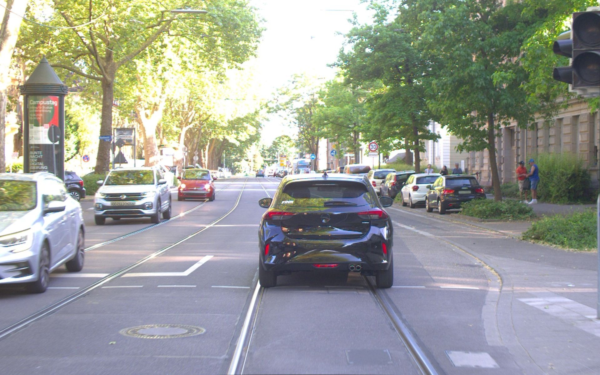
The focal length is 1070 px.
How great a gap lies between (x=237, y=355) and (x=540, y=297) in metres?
5.42

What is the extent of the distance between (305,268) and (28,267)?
128 inches

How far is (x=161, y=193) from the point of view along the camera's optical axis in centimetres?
2916

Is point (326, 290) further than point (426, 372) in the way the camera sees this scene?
Yes

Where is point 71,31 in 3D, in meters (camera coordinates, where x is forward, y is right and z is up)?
(62.06, -13.11, 8.78)

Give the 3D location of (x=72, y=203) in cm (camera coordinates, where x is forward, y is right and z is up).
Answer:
(1391, -292, -25)

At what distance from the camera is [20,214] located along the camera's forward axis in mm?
13133

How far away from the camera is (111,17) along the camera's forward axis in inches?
2085

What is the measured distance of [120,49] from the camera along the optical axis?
58791 millimetres

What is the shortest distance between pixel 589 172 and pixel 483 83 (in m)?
9.82

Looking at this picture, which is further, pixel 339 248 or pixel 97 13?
pixel 97 13

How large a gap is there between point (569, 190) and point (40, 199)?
30.2m

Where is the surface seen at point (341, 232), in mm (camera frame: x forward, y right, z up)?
(12723, 512, -573)

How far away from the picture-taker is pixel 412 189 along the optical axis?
4723cm

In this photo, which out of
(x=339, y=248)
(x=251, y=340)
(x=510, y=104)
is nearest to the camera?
(x=251, y=340)

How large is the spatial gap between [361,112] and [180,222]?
51.7 meters

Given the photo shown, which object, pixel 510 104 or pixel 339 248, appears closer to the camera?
pixel 339 248

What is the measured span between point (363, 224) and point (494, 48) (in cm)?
2034

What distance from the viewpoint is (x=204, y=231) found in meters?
24.5

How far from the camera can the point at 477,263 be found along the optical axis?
17513 mm

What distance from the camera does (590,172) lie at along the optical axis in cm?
4055

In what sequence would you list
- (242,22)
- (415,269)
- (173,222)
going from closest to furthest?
(415,269) → (173,222) → (242,22)

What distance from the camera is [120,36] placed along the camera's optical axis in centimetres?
5881
